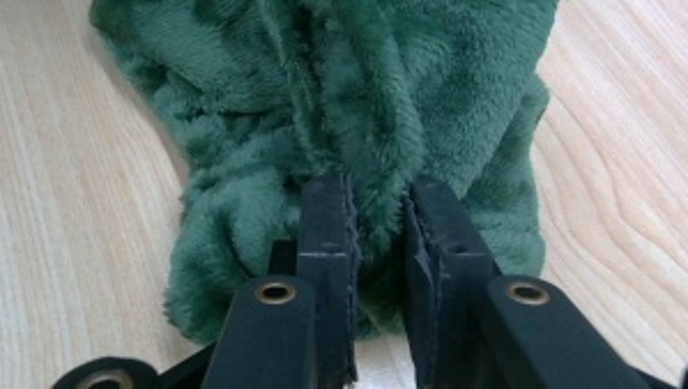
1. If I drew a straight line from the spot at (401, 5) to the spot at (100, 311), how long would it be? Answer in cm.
11.8cm
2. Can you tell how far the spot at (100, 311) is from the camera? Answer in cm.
14.4cm
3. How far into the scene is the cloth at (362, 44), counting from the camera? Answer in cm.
9.4cm
